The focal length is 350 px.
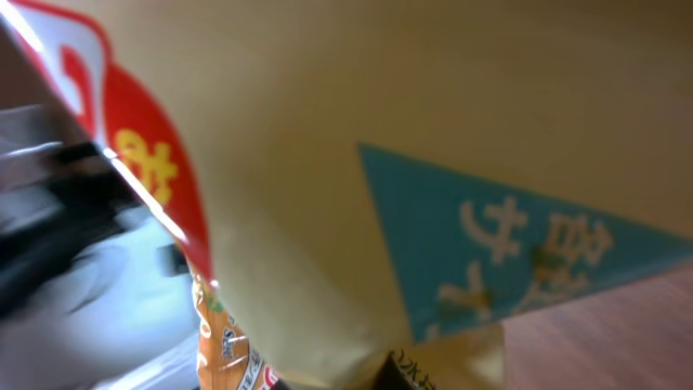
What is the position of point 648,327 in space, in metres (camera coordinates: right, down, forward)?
(0.141, 0.061, 0.160)

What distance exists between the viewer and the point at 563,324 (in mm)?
198

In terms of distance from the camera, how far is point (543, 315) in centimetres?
20.9

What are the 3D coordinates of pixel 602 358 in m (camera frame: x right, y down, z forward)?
(0.136, 0.086, 0.182)

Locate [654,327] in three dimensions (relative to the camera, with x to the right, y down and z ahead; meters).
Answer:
(0.142, 0.061, 0.158)

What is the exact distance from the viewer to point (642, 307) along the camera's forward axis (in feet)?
0.53

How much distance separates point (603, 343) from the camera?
180mm

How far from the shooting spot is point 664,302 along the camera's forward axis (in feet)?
0.50

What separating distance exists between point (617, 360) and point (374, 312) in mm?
182

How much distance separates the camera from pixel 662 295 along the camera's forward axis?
15.3 cm

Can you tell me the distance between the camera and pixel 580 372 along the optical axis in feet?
0.64

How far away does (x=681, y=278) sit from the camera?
0.480 feet

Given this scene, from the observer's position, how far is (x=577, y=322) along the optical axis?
0.19 meters
